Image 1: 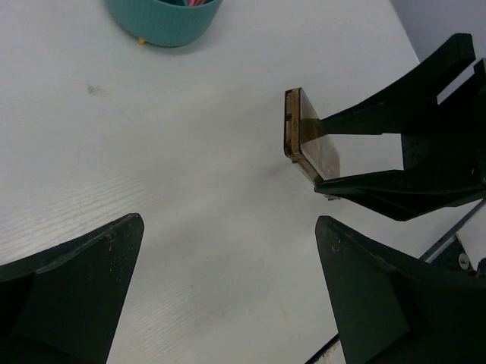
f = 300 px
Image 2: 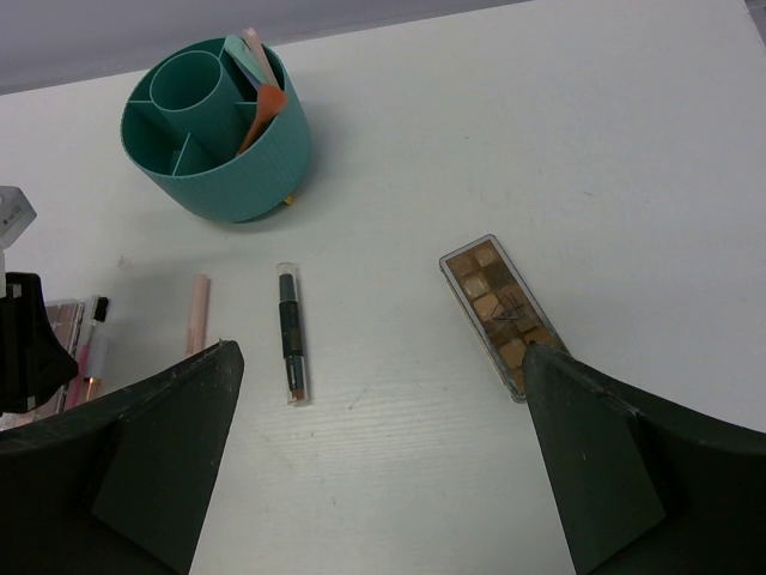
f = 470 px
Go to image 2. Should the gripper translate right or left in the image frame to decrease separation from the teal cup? Left.
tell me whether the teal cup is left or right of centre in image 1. Left.
